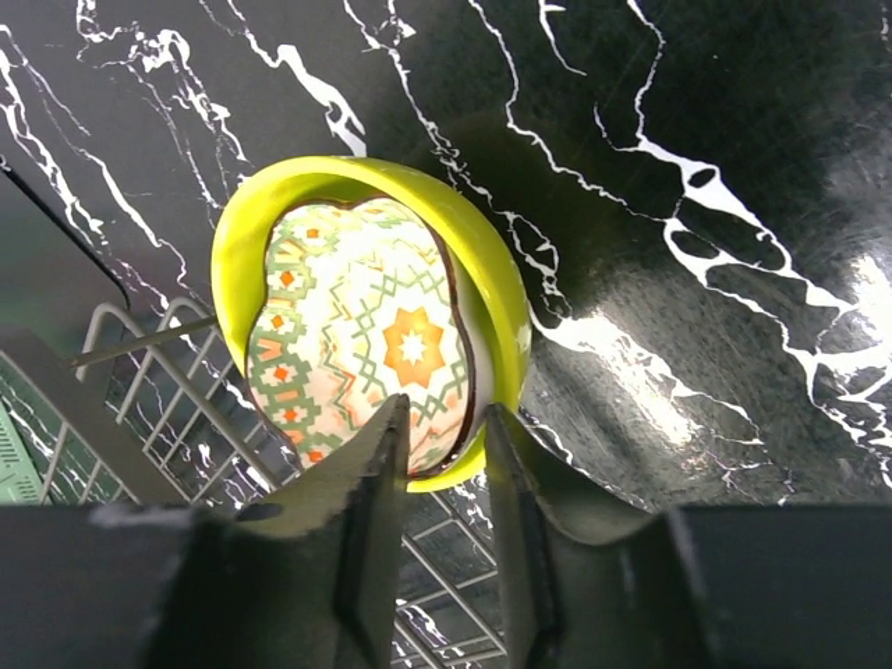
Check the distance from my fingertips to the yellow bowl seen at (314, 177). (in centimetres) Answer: ~7.8 centimetres.
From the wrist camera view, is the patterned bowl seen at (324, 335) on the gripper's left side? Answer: Yes.
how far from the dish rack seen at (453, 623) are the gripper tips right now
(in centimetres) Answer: ~22.0 centimetres.
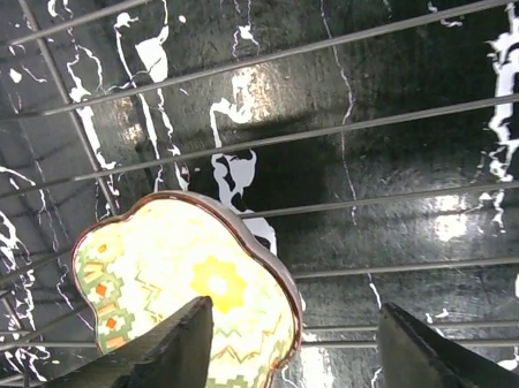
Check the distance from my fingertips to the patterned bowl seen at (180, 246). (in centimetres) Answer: ~7.6 centimetres.
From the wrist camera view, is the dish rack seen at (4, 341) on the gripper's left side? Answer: Yes.
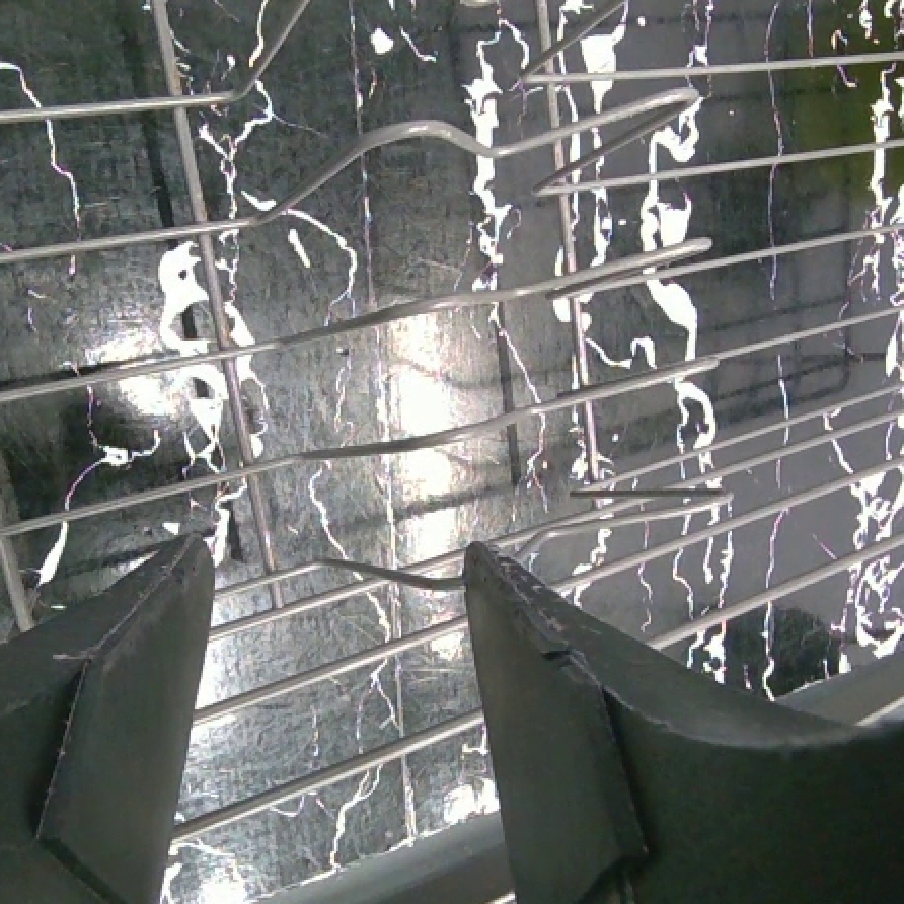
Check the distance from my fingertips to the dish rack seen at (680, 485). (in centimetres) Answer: ~19.5 centimetres.
